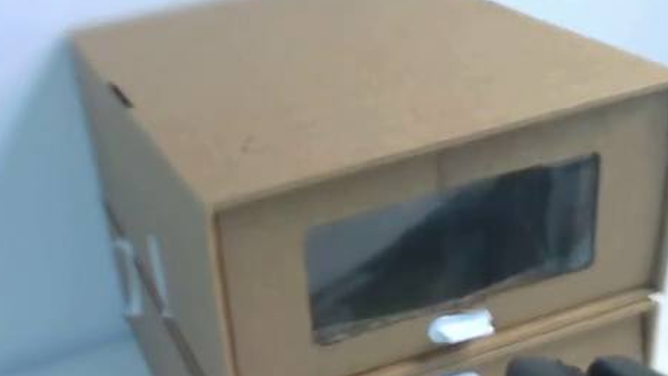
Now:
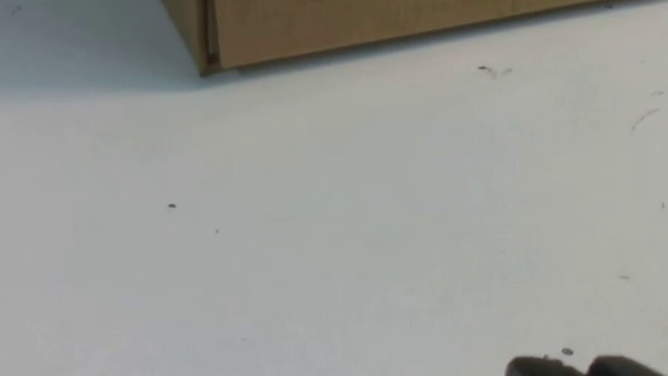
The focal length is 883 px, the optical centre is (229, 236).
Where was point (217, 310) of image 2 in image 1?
out of view
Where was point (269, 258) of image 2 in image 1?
out of view
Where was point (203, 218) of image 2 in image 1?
out of view
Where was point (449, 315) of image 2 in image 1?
out of view
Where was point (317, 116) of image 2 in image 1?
out of view
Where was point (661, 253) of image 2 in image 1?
out of view
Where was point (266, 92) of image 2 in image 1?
out of view
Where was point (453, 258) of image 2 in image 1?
out of view
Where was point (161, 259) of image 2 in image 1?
out of view
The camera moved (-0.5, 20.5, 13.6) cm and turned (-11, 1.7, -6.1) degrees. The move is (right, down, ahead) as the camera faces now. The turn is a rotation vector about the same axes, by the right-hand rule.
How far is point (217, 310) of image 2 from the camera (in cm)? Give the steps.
Same point in image 1: out of view, so can't triangulate
Estimated depth ≈ 30.8 cm
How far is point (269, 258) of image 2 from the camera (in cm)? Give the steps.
Same point in image 1: out of view, so can't triangulate
Estimated depth ≈ 32.9 cm
